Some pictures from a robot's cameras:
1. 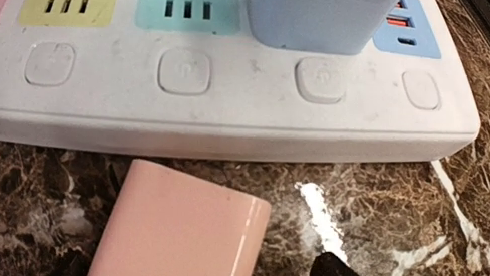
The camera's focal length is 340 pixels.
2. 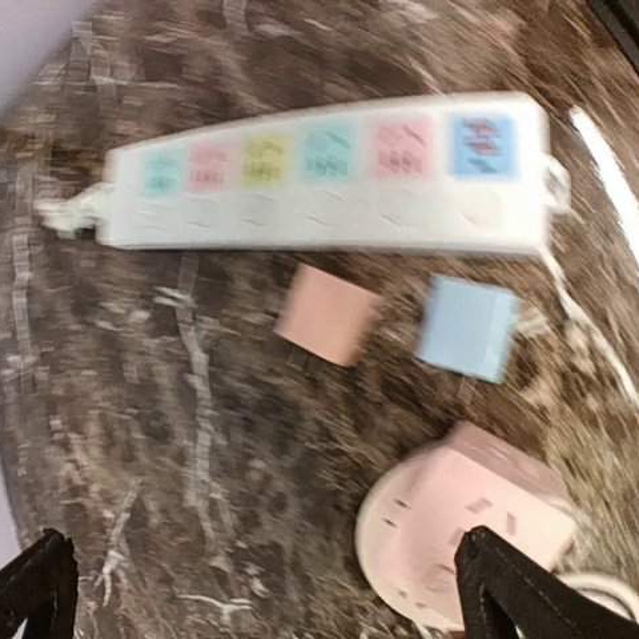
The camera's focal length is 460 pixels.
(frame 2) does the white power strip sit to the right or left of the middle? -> right
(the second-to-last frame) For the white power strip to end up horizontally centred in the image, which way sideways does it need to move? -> right
